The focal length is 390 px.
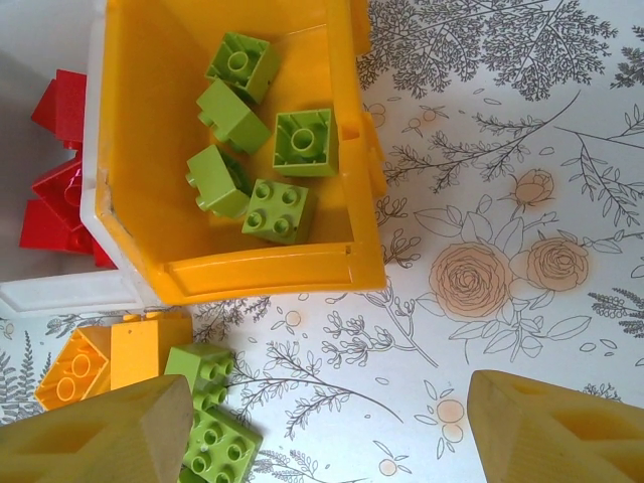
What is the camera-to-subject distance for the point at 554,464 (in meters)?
0.061

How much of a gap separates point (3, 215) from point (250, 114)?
6.62 inches

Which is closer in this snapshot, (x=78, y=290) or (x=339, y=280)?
(x=339, y=280)

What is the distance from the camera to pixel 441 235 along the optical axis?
0.206 m

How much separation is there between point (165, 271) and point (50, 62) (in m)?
0.181

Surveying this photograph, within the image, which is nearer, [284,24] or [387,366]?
[387,366]

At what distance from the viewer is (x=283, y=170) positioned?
21.4 cm

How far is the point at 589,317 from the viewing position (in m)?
0.181

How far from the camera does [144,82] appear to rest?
0.198 metres

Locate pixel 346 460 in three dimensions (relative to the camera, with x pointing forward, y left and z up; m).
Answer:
(0.202, -0.011, -0.113)

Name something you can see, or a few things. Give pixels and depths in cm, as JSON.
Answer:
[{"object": "orange-yellow plastic bin", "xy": [152, 181], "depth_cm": 19.6}, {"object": "table", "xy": [483, 151], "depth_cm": 20.7}]

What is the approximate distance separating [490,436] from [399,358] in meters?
0.121

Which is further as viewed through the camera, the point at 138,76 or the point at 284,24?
the point at 284,24

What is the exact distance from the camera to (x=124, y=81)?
0.610ft

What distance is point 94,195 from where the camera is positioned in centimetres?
17.6

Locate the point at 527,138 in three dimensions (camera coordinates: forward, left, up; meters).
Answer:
(0.202, -0.105, 0.053)

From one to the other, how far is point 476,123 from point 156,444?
0.205m

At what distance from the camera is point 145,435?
7.2cm
